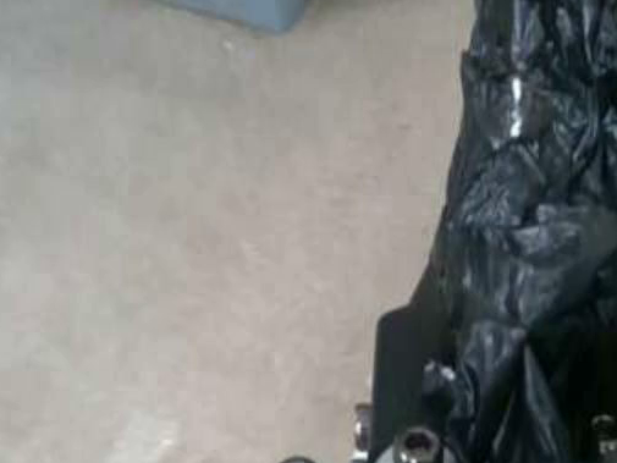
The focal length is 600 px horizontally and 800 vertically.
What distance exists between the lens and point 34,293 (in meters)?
0.587

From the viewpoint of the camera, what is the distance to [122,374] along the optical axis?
1.710 ft

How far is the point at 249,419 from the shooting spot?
0.473 meters

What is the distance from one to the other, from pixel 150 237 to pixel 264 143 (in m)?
0.126

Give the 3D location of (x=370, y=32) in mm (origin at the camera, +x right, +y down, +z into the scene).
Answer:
(67, -155, 645)

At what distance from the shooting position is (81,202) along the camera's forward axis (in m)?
0.628

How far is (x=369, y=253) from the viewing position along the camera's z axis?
1.697 feet

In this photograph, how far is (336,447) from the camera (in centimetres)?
44.0

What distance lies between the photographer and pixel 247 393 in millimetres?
484

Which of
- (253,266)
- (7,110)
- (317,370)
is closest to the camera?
(317,370)

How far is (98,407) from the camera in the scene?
0.513 m

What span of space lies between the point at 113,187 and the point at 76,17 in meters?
0.226

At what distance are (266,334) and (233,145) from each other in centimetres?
17.1

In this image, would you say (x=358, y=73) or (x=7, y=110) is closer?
(x=358, y=73)

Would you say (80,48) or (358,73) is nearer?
(358,73)

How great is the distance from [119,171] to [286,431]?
0.291 meters

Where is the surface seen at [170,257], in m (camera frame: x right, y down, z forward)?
(-0.124, 0.019, 0.569)

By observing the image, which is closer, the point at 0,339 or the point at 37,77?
the point at 0,339

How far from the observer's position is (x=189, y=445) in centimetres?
47.6

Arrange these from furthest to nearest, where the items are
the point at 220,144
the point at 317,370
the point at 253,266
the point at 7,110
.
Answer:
the point at 7,110 > the point at 220,144 > the point at 253,266 > the point at 317,370

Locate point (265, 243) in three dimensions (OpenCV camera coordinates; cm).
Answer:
(-3.7, 1.0, 54.9)

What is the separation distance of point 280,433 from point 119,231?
23.7 centimetres

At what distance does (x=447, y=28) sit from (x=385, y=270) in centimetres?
22.8
